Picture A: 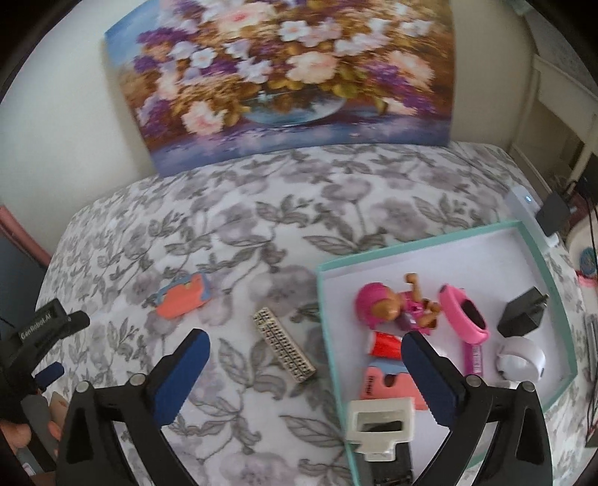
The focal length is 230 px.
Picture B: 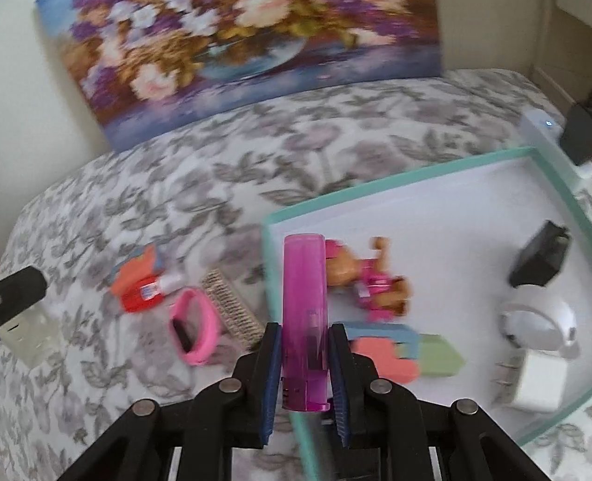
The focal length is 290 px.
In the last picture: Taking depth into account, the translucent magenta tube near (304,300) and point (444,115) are 31.6cm apart.
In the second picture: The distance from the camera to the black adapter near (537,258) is 14.5cm.
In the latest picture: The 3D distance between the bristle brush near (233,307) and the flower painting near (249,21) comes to 36.7cm.
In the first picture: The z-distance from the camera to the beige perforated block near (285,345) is 19.8cm.
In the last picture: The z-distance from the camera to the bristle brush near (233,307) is 22.3cm.
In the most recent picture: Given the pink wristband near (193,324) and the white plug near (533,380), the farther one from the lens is the pink wristband.
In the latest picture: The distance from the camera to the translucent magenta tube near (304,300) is 11.9cm.
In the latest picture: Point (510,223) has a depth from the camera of 20.9cm.
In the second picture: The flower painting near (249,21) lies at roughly 30.5cm from the camera.
